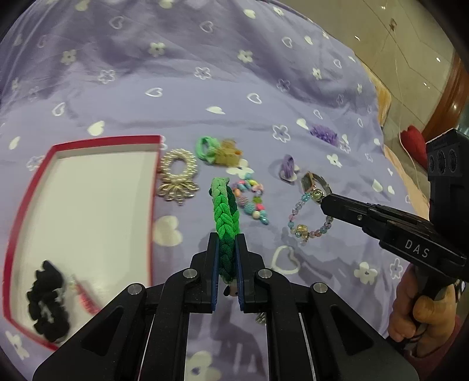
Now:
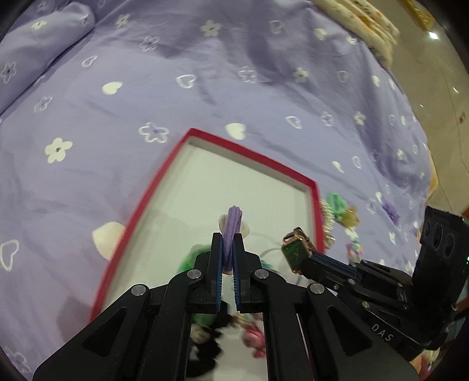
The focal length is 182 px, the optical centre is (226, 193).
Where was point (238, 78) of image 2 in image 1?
[99, 83]
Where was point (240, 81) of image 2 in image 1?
[101, 85]
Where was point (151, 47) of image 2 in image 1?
[35, 96]
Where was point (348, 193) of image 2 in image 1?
[234, 130]
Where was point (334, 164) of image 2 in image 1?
[210, 110]
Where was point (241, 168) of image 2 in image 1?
[93, 157]
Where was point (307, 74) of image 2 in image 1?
[163, 44]
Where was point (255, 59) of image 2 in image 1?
[109, 59]
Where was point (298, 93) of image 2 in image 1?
[160, 64]
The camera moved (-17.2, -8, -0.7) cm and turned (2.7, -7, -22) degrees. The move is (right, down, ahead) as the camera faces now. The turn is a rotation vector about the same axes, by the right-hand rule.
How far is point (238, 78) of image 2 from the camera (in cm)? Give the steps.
In image 1: (99, 83)
Lens distortion: too large to triangulate
Estimated depth ≈ 33.1 cm
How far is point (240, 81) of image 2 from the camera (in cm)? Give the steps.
In image 1: (101, 85)
Lens distortion: too large to triangulate
Estimated depth ≈ 33.3 cm
